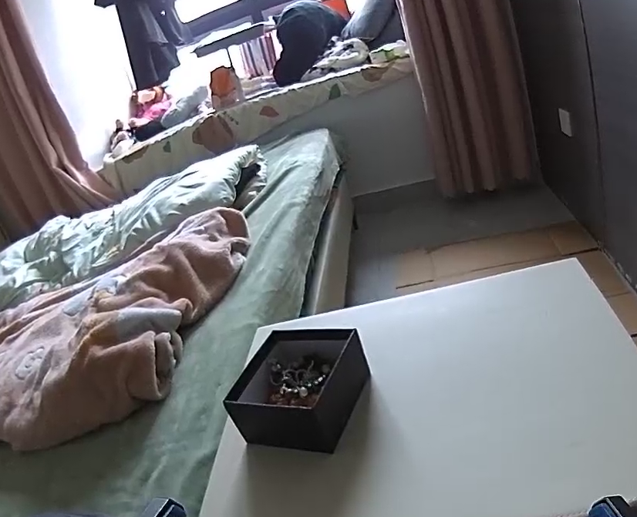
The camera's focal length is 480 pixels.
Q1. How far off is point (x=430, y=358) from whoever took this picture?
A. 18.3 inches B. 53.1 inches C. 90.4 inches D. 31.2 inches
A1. A

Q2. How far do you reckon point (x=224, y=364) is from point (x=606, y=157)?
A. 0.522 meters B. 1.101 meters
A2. B

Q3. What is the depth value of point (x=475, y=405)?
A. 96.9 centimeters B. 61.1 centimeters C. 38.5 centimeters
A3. C

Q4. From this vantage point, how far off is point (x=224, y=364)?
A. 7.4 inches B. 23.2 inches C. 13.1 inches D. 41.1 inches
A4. B

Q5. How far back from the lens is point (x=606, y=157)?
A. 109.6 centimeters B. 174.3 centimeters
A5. A

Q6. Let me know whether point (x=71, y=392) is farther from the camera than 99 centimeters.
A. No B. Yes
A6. A

